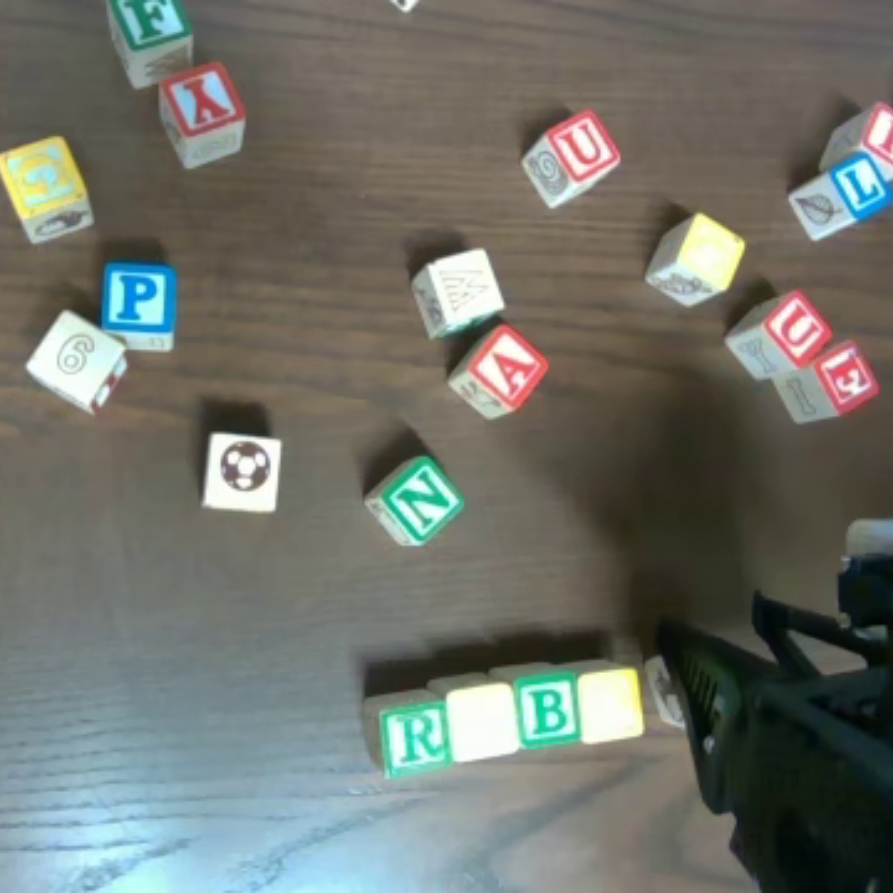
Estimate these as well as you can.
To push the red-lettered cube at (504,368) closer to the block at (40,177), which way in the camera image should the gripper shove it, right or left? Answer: Left.
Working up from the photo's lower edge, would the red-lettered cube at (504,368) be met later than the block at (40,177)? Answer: No.
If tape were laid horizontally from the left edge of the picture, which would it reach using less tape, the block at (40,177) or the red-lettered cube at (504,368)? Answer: The block.
